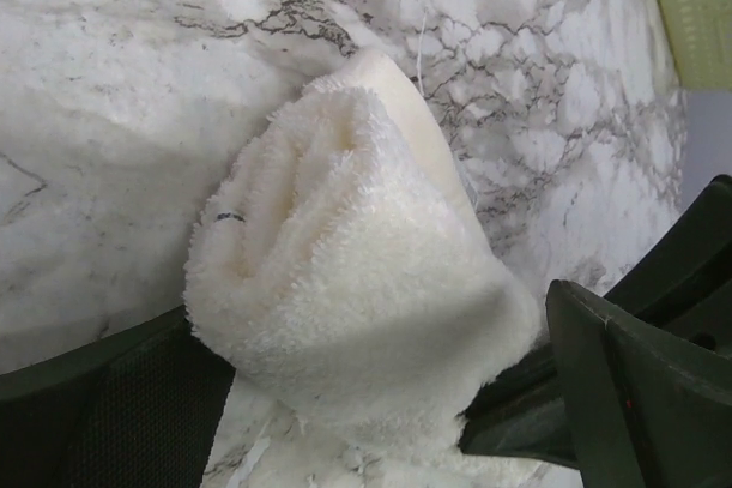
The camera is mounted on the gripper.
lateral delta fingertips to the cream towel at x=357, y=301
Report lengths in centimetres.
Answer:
0.7 cm to the left.
